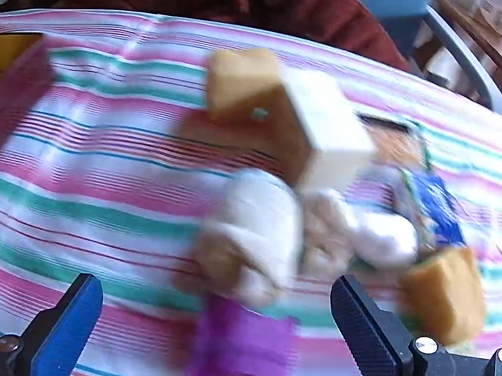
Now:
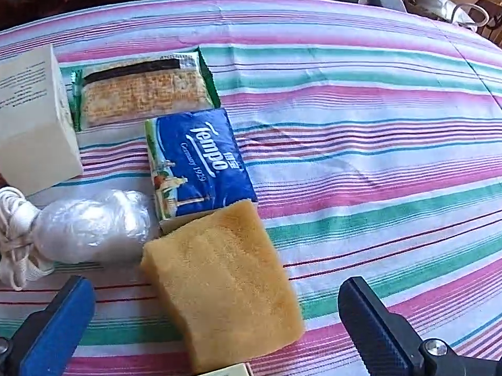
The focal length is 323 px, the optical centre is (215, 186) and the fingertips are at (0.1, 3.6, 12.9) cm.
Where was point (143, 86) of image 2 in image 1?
[386, 139]
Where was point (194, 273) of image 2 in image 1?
[458, 285]
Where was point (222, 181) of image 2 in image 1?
[452, 229]
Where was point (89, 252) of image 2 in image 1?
[394, 260]
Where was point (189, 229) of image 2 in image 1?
[451, 255]
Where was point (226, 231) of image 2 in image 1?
[463, 262]
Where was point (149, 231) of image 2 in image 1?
[415, 251]
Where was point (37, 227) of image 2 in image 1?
[364, 230]
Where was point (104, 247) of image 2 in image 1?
[404, 256]
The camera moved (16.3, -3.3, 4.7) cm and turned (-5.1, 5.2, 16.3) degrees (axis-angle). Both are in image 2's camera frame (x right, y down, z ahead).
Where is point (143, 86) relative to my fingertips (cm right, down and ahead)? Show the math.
In image 1: (386, 139)
Lens distortion: too large to triangulate
Estimated depth ≈ 21.8 cm
Right of the camera ≈ -5.2 cm
Down from the camera ≈ -7.1 cm
From the fingertips = (right, down, depth) - fingertips = (-5.2, -7.1, 21.8) - (0.1, 3.6, 12.9) = (-5.3, -10.7, 8.9) cm
Between the fingers? no
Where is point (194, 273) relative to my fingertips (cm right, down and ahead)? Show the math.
In image 1: (458, 285)
Lens distortion: too large to triangulate
Estimated depth ≈ 13.4 cm
Right of the camera = (x - centre x) * depth / focal length = (194 - 215) * 13.4 / 323 = -0.9 cm
Down from the camera = (y - centre y) * depth / focal length = (273 - 186) * 13.4 / 323 = 3.6 cm
From the fingertips = (right, down, depth) - fingertips = (-0.9, 3.6, 13.4) - (0.1, 3.6, 12.9) = (-1.0, 0.0, 0.5) cm
Between the fingers? yes
